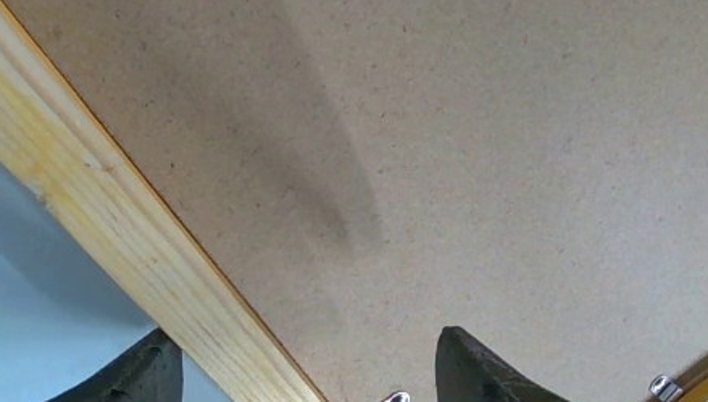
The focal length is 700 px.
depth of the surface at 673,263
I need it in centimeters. ~22.3 centimeters
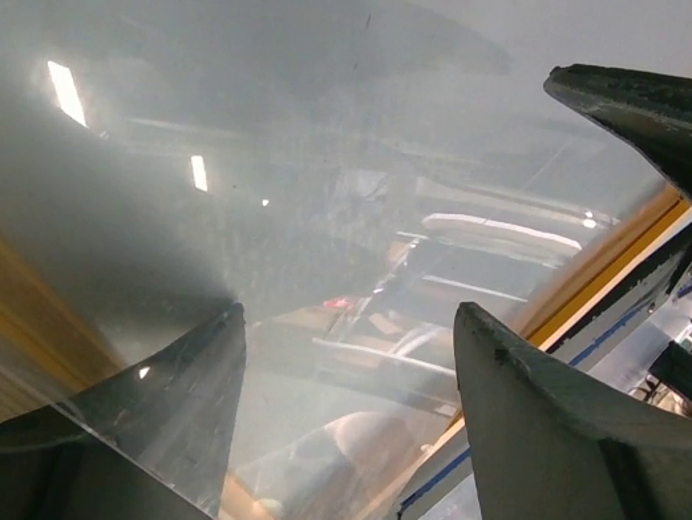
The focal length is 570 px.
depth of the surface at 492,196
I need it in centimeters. ~20.7 centimeters
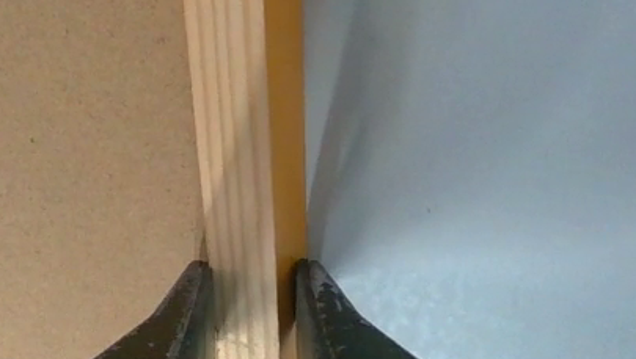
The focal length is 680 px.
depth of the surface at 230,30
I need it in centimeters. ~12.1 centimeters
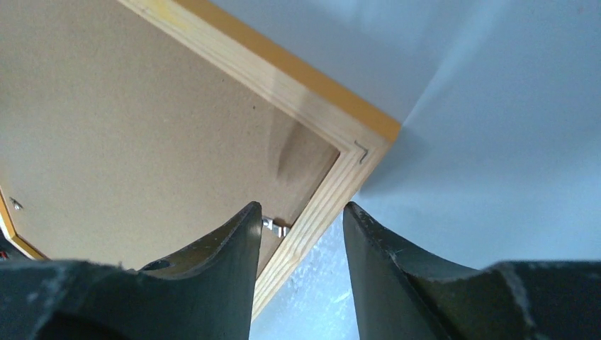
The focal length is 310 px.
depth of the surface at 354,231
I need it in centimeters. ~11.6 centimeters
